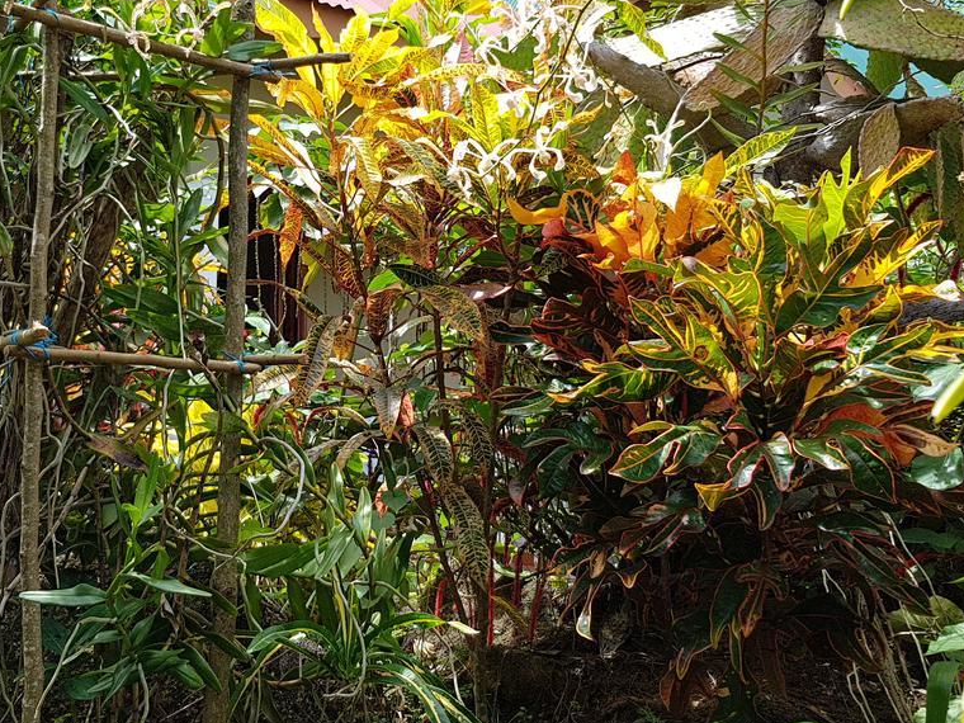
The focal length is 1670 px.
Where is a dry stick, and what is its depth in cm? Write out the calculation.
Pixel: (169, 51)
Edge pixels: (5, 14), (343, 62)
Apparent size = √((343 - 5)² + (62 - 14)²) = 341 px
True size ≈ 58.8 cm
Depth = focal length · true size / apparent size = 1670 · 58.8 / 341 = 288.0 cm
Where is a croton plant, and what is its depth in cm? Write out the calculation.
Pixel: (735, 397)
Edge pixels: (721, 155), (743, 662)
Apparent size = √((743 - 721)² + (662 - 155)²) = 507 px
True size ≈ 95.3 cm
Depth = focal length · true size / apparent size = 1670 · 95.3 / 507 = 313.9 cm
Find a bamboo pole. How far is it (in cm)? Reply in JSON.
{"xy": [131, 359], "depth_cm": 287.5}
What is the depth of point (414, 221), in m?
3.40
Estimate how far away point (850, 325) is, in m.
3.07
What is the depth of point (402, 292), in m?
3.37
